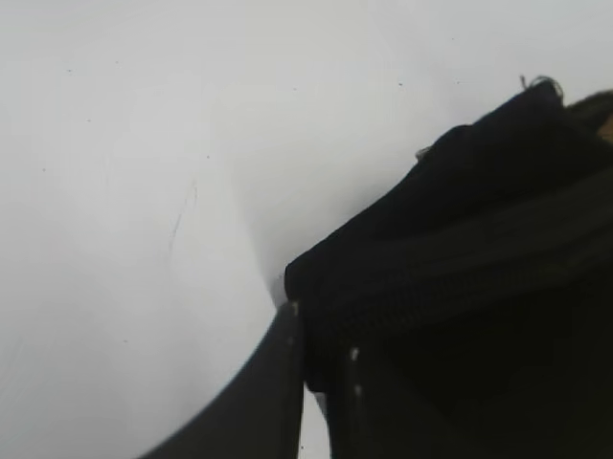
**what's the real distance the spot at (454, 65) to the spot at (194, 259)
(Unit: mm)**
Best guess: 327 mm.

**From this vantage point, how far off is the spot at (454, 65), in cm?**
Roughly 46.9 cm.

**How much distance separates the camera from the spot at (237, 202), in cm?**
It's about 33.2 cm away.

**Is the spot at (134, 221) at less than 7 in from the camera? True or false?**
false

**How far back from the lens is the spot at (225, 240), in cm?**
The depth is 31.3 cm.

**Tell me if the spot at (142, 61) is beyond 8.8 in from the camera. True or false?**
true

